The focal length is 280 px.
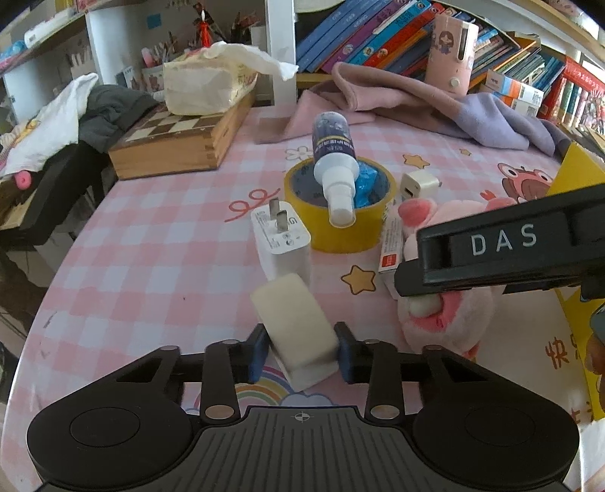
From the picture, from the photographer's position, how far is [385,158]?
1.048 feet

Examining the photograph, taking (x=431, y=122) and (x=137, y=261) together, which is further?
(x=431, y=122)

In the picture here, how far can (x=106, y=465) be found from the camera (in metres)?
0.035

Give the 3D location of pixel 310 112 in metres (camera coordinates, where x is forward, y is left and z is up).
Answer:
(0.339, -0.009, 0.197)

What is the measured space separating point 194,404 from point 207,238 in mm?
138

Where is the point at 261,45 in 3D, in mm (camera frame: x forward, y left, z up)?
(406, 80, 398)

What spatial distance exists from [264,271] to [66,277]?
207 millimetres

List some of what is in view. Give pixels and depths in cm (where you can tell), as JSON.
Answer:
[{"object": "tissue pack", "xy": [204, 87], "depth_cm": 27.0}, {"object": "cream rectangular block", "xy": [295, 322], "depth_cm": 13.1}, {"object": "thin red-and-white box", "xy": [391, 246]}, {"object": "spray bottle", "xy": [335, 167], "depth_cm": 18.8}, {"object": "wooden chess box", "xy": [178, 144], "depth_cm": 27.6}, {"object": "white plug charger", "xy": [282, 242], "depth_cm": 16.1}]

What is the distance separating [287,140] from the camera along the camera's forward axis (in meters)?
0.348

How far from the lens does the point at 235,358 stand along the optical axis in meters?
0.094

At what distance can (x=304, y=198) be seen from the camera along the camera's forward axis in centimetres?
20.7

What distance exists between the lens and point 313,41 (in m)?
0.416

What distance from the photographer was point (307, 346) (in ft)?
0.406

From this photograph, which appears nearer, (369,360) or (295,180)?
(369,360)

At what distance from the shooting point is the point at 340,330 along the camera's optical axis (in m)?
0.130

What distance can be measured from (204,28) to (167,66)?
0.638 ft

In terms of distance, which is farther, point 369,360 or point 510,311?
point 510,311

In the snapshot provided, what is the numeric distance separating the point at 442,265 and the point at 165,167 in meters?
0.320
